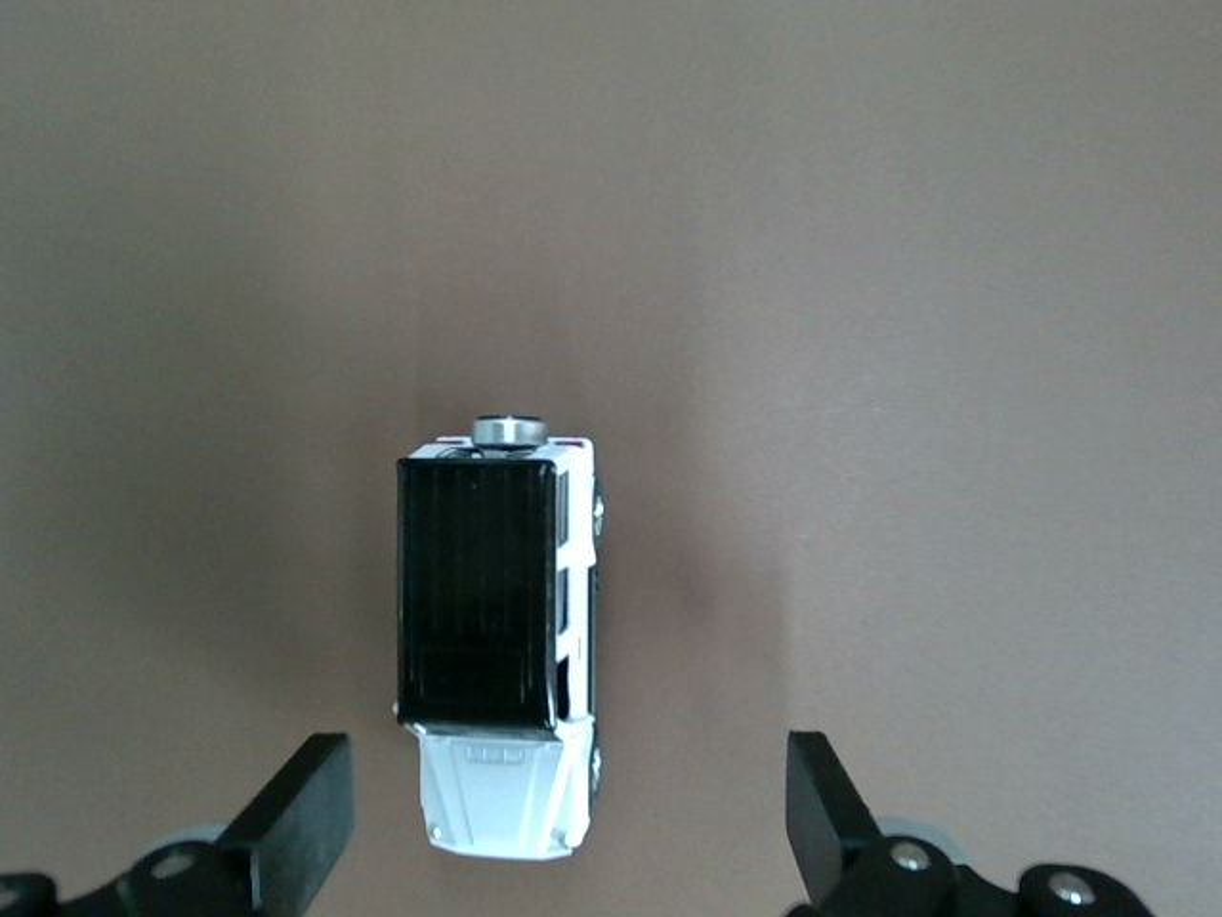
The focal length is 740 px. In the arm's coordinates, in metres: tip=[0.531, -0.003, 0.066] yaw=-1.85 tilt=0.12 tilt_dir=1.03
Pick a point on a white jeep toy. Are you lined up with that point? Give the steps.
White jeep toy: pixel (495, 650)
Spot straight below the gripper: (611, 648)
Gap right in the image ≈ -0.024 m
Gap up in the image ≈ 0.013 m
Image right, in the arm's axes = (cos(yaw), sin(yaw)) = (cos(-1.85), sin(-1.85)) = (-0.276, -0.961)
Image up, in the arm's axes = (-sin(yaw), cos(yaw)) = (0.961, -0.276)
Move = gap right × image right + gap up × image up = -0.024 × (-0.276, -0.961) + 0.013 × (0.961, -0.276) = (0.019, 0.019) m
Goal = tip + move = (0.531, -0.003) + (0.019, 0.019) = (0.550, 0.016) m
Distance to move = √(0.019² + 0.019²) = 0.027 m
Lined up (within 0.02 m)? 0.027 ≥ 0.02, so no
